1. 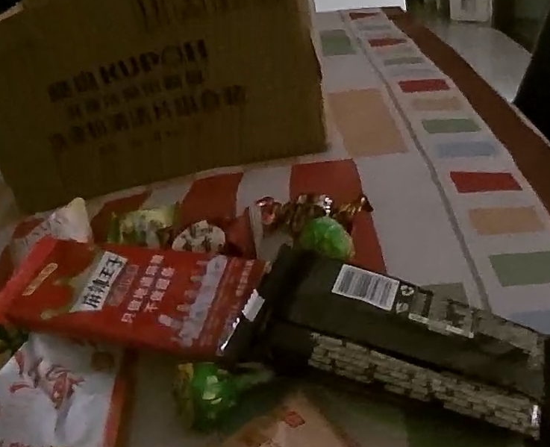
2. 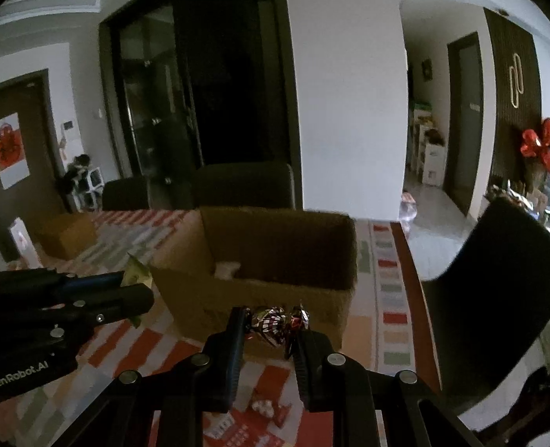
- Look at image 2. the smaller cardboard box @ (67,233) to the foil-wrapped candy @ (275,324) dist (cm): 80.3
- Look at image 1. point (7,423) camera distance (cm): 14.7
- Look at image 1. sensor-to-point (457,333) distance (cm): 15.5
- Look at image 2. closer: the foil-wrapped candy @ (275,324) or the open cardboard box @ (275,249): foil-wrapped candy
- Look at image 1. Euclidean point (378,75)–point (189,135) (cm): 20.2
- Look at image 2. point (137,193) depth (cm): 87.2
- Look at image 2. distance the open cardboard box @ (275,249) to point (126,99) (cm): 201.4
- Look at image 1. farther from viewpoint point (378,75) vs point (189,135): point (378,75)
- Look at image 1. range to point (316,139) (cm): 29.7
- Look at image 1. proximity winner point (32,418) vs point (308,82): point (32,418)
